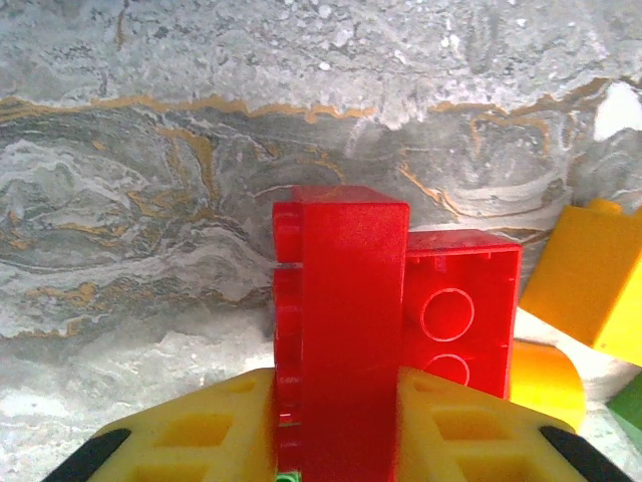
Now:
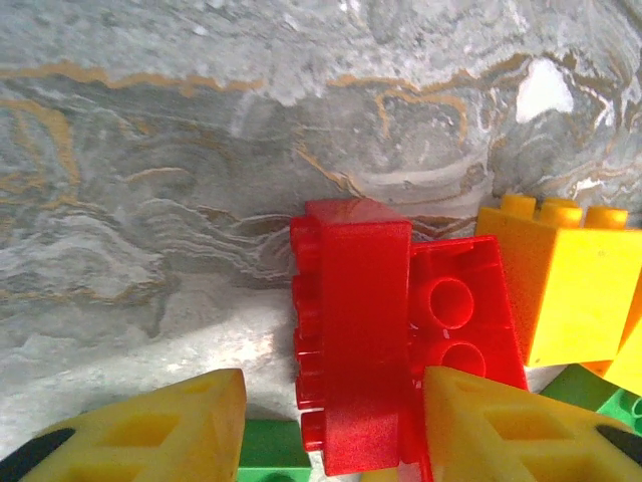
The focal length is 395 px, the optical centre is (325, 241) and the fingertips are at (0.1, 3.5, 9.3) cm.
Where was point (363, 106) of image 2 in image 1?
[458, 129]
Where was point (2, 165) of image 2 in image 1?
[158, 184]
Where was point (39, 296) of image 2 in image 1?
[177, 298]
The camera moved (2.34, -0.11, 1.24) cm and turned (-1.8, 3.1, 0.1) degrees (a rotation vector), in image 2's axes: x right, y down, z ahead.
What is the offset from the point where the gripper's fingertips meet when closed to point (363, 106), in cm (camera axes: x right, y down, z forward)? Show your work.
In image 1: (458, 129)
Lens distortion: small
Corrected for the turn = (458, 129) rotated by (1.8, -3.1, -0.1) degrees = (436, 117)
Shift in x = 436 - 363 = 73 px
Pixels from centre = 436 - 325 = 111 px
Depth = (focal length * move right - pixels from centre * move ahead) / shift = (395 * 2.34 - 111 * 1.24) / 73 = (924.3 - 137.64) / 73 = 786.66 / 73 = 10.8 cm
Right of the camera = (x - centre x) * depth / focal length = (363 - 325) * 10.8 / 395 = 1.0 cm
Down from the camera = (y - centre y) * depth / focal length = (106 - 241) * 10.8 / 395 = -3.7 cm
From the fingertips = (right, down, depth) - fingertips = (1.0, -3.7, 10.8) - (0.1, 3.5, 9.3) = (0.9, -7.2, 1.5) cm
Between the fingers? no
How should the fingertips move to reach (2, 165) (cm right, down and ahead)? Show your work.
In image 1: (158, 184)
Lens distortion: small
Corrected for the turn = (158, 184) rotated by (1.8, -3.1, -0.1) degrees = (131, 170)
Shift in x = 131 - 2 = 129 px
Pixels from centre = 131 - 325 = -194 px
Depth = (focal length * move right - pixels from centre * move ahead) / shift = (395 * 2.34 - (-194) * 1.24) / 129 = (924.3 - (-240.56)) / 129 = 1164.86 / 129 = 9.0 cm
Right of the camera ≈ -7.5 cm
Down from the camera ≈ -1.8 cm
From the fingertips = (right, down, depth) - fingertips = (-7.5, -1.8, 9.0) - (0.1, 3.5, 9.3) = (-7.6, -5.3, -0.3) cm
Between the fingers? no
